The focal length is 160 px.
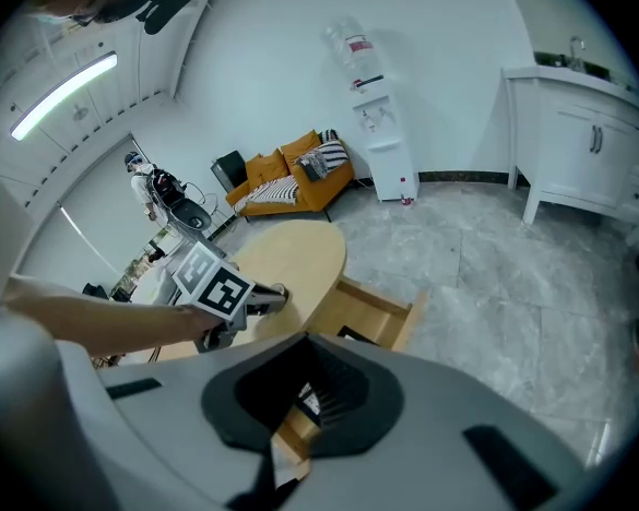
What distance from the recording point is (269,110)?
135.7cm

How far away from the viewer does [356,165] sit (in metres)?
1.429

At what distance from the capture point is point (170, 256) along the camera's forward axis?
6.211 ft

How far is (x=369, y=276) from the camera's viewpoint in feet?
2.690

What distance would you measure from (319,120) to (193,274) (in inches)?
64.77

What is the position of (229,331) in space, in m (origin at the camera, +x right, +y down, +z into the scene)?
(-0.133, 0.114, 0.216)

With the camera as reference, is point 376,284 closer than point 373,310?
No

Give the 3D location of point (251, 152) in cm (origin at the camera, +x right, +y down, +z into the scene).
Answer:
(-91.2, -141.7, 194.7)

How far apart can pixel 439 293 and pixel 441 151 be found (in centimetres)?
104.9

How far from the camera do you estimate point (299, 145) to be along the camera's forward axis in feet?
4.435

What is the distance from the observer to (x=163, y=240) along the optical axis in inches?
67.78

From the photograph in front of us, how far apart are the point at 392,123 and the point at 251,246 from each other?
3.429 feet

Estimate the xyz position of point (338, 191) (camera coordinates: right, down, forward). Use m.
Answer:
(0.159, -0.542, 1.352)

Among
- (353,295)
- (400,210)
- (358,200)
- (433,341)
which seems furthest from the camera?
(358,200)

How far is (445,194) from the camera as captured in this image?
989mm

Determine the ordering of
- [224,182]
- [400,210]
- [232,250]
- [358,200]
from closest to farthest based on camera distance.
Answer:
[400,210], [358,200], [232,250], [224,182]

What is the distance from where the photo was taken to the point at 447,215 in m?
0.858

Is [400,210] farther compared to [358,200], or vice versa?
[358,200]

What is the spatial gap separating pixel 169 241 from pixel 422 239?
2.771 m

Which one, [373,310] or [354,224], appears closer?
[373,310]

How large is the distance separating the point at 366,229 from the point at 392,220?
18.8cm

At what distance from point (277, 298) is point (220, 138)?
291.8 cm

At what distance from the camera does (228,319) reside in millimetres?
197
